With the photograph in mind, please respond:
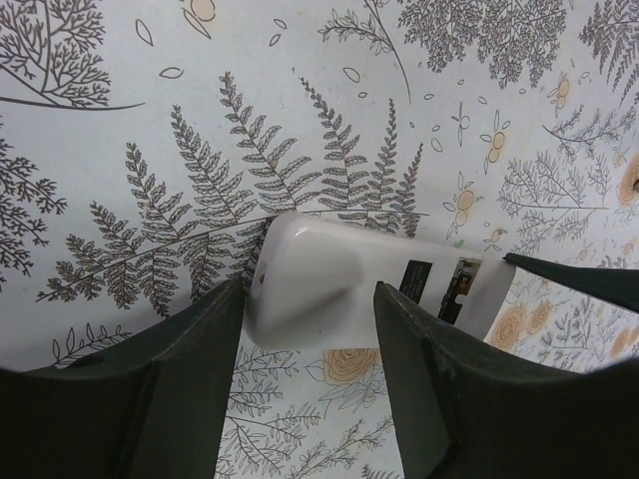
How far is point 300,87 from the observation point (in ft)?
0.458

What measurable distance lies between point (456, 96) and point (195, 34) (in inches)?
4.79

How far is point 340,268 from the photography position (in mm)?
151

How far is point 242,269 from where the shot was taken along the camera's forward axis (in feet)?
0.493

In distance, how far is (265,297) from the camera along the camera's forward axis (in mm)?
140

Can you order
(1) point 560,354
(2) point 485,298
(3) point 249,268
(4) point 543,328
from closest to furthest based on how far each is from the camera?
1. (3) point 249,268
2. (2) point 485,298
3. (4) point 543,328
4. (1) point 560,354

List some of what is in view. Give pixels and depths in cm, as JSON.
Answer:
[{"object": "white remote control", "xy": [329, 274], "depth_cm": 14.9}]

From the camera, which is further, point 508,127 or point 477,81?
point 508,127

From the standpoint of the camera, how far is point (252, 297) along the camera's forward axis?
0.480 feet

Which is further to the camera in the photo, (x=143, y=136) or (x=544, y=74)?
(x=544, y=74)

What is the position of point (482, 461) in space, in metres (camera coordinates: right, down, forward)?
(0.027, 0.035, 0.062)

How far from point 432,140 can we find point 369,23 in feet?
0.199

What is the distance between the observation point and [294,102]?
0.140m

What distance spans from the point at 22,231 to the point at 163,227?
0.126ft

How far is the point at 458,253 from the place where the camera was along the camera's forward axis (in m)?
0.190

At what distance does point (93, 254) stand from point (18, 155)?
0.034 metres

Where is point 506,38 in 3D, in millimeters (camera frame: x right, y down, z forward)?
(94, -99, 187)

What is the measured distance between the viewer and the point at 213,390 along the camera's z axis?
0.351 feet
